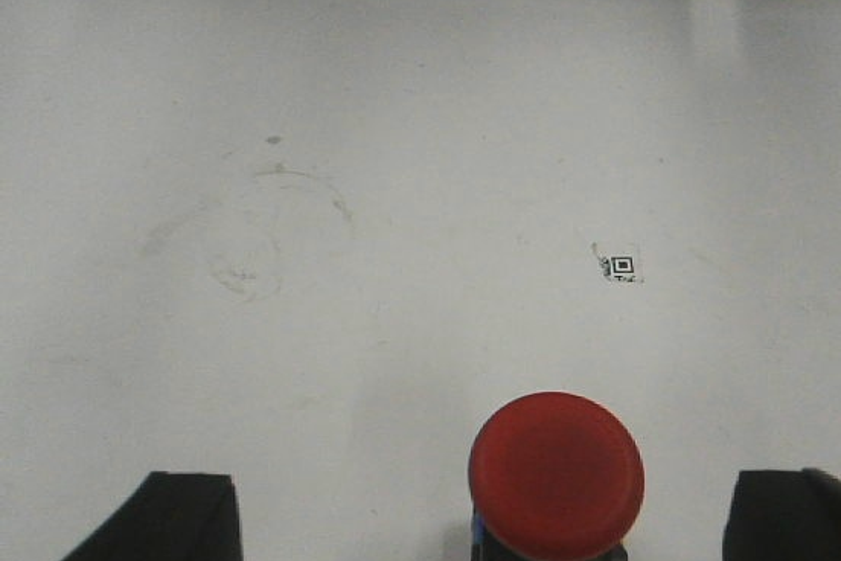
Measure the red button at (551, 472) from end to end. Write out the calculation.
True size: about 3.8 cm
Opposite edges: (494, 415), (619, 540)
Apparent size = sqrt((619 - 494)^2 + (540 - 415)^2) = 177 px
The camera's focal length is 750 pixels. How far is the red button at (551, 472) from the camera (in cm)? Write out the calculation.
Depth = focal length * true size / apparent size = 750 * 3.8 / 177 = 16.1 cm
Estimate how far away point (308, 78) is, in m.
0.339
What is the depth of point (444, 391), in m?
0.254
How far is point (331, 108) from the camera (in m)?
0.327
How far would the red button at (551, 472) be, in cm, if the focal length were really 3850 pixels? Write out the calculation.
Depth = focal length * true size / apparent size = 3850 * 3.8 / 177 = 82.7 cm
